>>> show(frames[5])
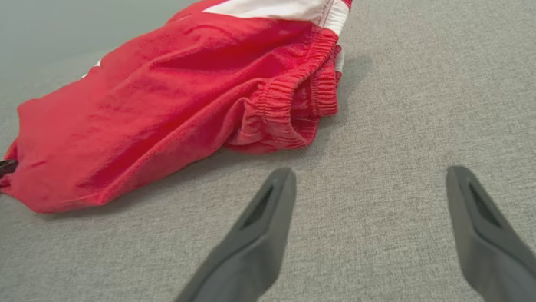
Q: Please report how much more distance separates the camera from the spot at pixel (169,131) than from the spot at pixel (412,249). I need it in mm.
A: 72 mm
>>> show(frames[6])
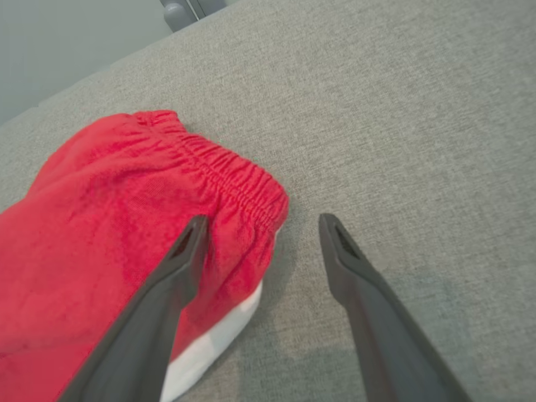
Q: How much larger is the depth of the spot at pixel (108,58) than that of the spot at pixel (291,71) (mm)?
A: 326 mm
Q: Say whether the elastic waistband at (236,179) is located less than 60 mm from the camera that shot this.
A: nope
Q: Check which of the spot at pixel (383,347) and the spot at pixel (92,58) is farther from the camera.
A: the spot at pixel (92,58)
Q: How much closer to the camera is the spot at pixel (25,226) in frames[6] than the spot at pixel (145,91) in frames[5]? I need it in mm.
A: 141 mm
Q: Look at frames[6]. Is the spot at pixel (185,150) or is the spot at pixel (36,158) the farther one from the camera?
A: the spot at pixel (36,158)
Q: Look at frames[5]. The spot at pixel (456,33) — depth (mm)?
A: 286 mm
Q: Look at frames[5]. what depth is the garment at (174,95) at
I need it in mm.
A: 258 mm
